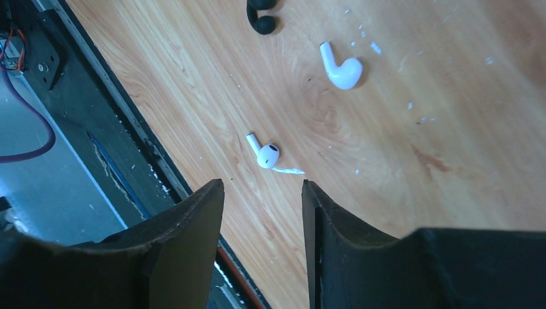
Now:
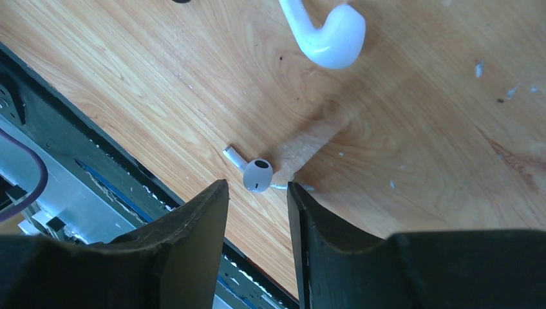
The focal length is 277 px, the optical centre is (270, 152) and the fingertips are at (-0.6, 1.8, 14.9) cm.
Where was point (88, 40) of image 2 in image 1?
[169, 39]
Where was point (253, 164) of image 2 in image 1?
[267, 146]
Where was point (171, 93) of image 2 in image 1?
[220, 88]
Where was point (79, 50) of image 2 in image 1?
[156, 43]
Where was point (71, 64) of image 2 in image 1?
[141, 51]
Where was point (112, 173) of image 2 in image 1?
[121, 149]
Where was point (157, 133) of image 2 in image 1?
[191, 116]
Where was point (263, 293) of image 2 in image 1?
[224, 284]
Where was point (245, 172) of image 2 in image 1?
[260, 151]
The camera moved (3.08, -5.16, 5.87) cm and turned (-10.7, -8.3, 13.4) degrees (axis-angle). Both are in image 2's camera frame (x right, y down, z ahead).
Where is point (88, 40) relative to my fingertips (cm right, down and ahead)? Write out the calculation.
In image 1: (169, 39)
Lens distortion: small
Without the rotation = (169, 39) rotated by (10.7, 8.3, -13.4) degrees = (175, 5)
Shift in x = 175 - 88 = 87 px
Pixels from centre = 175 - 270 = -95 px
Depth = (focal length * move right - pixels from centre * move ahead) / shift = (277 * 3.08 - (-95) * 5.87) / 87 = (853.16 - (-557.65)) / 87 = 1410.81 / 87 = 16.2 cm
Right of the camera: about -10.8 cm
Down from the camera: about -6.7 cm
Offset = (right, down, depth) - fingertips = (-10.8, -6.7, 16.2) - (-0.6, 1.8, 14.9) = (-10.2, -8.5, 1.3) cm
If I closed now, would that point be between the fingertips? no
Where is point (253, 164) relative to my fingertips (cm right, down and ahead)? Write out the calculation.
In image 1: (267, 146)
Lens distortion: small
Without the rotation = (267, 146) rotated by (10.7, 8.3, -13.4) degrees = (300, 90)
Shift in y = 90 - 164 = -74 px
Pixels from centre = 90 - 152 = -62 px
Depth = (focal length * move down - pixels from centre * move ahead) / shift = (277 * (-5.16) - (-62) * 5.87) / (-74) = (-1429.32 - (-363.94)) / (-74) = -1065.38 / (-74) = 14.4 cm
Right of the camera = (x - centre x) * depth / focal length = (253 - 270) * 14.4 / 277 = -0.9 cm
Down from the camera = (y - centre y) * depth / focal length = (164 - 152) * 14.4 / 277 = 0.6 cm
Offset = (right, down, depth) - fingertips = (-0.9, 0.6, 14.4) - (-0.6, 1.8, 14.9) = (-0.3, -1.2, -0.5) cm
If I closed now, would that point be between the fingertips? maybe
